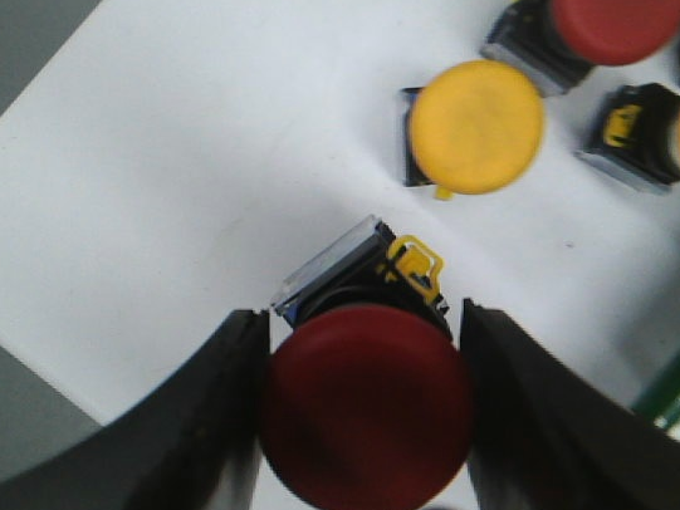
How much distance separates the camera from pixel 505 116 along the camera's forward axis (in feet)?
0.552

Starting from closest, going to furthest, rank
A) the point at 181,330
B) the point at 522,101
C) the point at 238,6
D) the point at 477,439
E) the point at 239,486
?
the point at 239,486
the point at 477,439
the point at 522,101
the point at 238,6
the point at 181,330

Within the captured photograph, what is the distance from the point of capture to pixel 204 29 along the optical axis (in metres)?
0.233

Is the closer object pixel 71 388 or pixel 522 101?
pixel 522 101

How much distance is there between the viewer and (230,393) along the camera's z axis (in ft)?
0.282

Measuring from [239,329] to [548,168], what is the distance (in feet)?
0.591

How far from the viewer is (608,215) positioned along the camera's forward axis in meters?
0.250

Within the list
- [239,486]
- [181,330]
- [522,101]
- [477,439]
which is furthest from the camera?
[181,330]

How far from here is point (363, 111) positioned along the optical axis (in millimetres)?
241

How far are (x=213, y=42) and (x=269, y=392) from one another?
0.172m

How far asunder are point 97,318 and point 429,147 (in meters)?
0.153

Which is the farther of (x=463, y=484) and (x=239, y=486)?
(x=463, y=484)

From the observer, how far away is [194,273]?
0.248m

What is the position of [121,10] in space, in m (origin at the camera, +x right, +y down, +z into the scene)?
(-0.082, -0.091, 0.231)

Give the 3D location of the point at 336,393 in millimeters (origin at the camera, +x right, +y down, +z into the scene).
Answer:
(-1, 22, 100)

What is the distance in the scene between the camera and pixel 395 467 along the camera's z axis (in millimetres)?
102

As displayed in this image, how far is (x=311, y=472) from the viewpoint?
0.334 ft

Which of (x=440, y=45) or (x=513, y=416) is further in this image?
(x=440, y=45)

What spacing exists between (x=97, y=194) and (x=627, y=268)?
0.214m

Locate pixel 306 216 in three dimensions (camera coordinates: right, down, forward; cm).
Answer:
(-1.4, -1.5, 24.6)

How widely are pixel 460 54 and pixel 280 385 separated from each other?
17.9cm

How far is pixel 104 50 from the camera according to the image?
233 mm

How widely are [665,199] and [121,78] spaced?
22.1 cm
